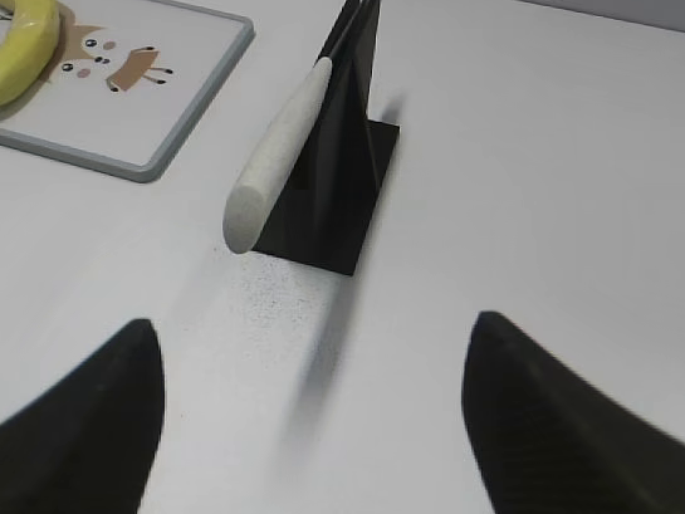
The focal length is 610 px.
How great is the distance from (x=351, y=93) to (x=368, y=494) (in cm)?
23.7

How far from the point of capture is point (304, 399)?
14.52 inches

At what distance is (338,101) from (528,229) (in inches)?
7.10

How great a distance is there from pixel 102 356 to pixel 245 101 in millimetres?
450

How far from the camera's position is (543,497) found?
8.8cm

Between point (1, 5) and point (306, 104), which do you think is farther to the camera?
point (1, 5)

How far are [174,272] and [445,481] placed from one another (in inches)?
8.48

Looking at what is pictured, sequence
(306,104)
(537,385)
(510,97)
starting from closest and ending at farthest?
1. (537,385)
2. (306,104)
3. (510,97)

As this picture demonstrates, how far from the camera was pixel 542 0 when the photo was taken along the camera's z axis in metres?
0.635

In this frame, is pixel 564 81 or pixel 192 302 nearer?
pixel 192 302

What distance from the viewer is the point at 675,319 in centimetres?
41.6

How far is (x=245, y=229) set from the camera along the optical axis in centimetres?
26.8

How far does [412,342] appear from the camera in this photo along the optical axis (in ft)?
1.297

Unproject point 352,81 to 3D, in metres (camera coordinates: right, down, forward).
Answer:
(0.006, -0.110, 0.382)

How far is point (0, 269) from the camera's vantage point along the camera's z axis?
1.333 ft

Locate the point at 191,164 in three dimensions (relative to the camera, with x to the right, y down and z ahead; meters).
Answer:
(-0.117, -0.072, 0.474)

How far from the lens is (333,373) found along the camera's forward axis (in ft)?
1.244

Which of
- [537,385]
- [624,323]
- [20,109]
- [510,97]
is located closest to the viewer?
[537,385]

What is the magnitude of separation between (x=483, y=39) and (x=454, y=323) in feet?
1.045

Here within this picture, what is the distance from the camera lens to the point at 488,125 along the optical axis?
1.707ft

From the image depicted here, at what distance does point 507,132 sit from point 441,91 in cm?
7.1

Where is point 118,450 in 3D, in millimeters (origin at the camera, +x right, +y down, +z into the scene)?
(-34, 30, 95)

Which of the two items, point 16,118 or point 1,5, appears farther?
point 1,5
